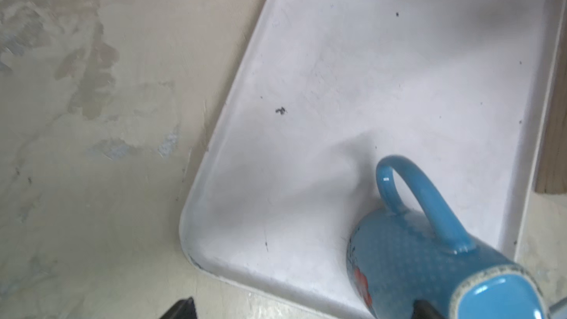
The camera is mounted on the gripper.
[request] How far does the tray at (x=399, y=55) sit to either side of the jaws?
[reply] 3.6 in to the right, more or less.
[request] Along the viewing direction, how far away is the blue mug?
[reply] That's 5.6 in.
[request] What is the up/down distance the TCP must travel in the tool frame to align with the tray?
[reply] 1.8 in up.
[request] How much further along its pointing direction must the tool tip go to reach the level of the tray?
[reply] 7.3 in in the pointing direction.
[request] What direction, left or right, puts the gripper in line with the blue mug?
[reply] My answer: right.
